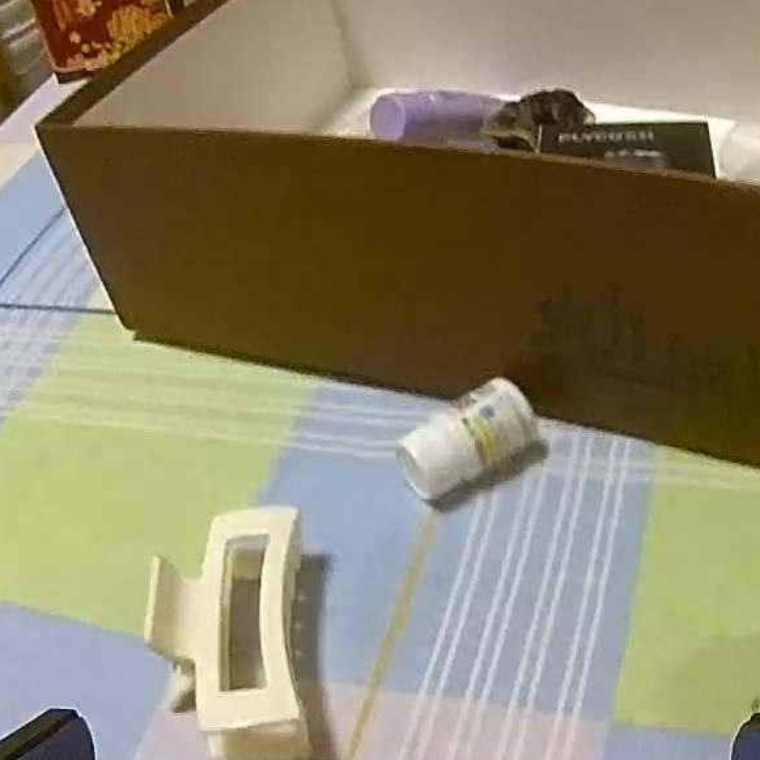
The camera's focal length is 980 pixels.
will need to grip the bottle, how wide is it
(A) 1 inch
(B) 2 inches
A
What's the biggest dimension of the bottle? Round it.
2 inches
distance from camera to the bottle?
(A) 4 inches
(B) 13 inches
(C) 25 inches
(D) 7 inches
B
